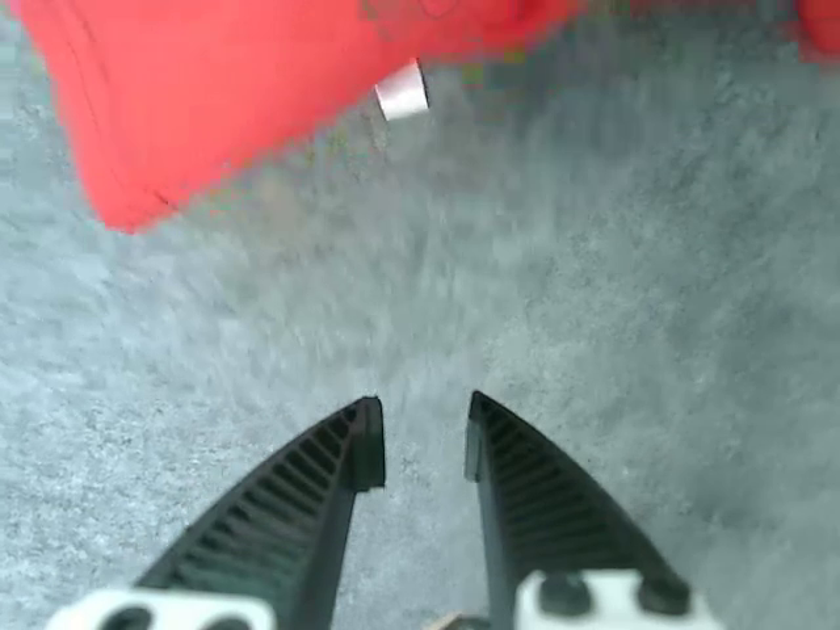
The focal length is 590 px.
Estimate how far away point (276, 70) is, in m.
0.134
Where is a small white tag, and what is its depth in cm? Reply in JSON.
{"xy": [400, 95], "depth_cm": 18.4}
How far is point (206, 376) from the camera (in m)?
0.220
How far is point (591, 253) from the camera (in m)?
0.205
